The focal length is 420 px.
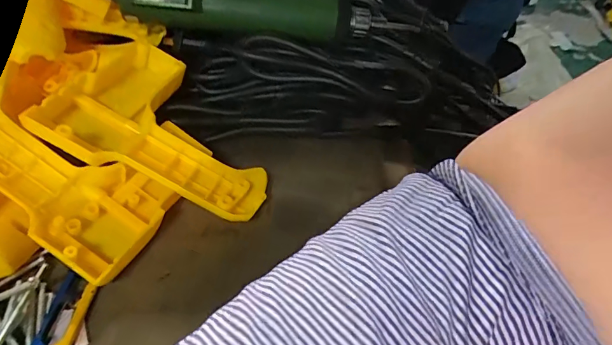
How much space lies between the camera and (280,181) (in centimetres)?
31.7

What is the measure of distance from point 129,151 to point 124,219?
0.150ft

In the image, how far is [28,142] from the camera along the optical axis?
26.7cm

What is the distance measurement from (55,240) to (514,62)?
976mm

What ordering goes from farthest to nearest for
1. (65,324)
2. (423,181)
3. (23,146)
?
(23,146)
(65,324)
(423,181)

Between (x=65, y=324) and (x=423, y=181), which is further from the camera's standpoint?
(x=65, y=324)

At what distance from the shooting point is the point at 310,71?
1.088 feet

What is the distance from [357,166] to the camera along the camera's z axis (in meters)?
0.327

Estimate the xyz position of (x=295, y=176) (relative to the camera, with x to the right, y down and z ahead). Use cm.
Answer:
(-0.8, 0.3, 31.9)

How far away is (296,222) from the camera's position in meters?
0.293

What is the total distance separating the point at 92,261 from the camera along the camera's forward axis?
0.838 feet

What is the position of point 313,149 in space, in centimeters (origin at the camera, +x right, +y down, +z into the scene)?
(0.6, -1.8, 33.4)

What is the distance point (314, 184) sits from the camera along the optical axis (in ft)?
1.026

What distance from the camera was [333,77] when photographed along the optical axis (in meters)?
0.334

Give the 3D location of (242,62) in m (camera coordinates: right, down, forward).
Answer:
(-0.051, -0.088, 0.334)

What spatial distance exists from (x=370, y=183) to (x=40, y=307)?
227 mm

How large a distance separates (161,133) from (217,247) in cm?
8.6

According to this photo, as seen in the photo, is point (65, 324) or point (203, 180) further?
point (203, 180)

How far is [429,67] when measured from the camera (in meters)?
0.376

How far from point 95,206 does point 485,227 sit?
0.238 metres

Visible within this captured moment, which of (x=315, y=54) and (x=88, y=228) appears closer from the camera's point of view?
(x=88, y=228)

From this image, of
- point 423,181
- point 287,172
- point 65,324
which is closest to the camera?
point 423,181

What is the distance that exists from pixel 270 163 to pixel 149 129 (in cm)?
9.3
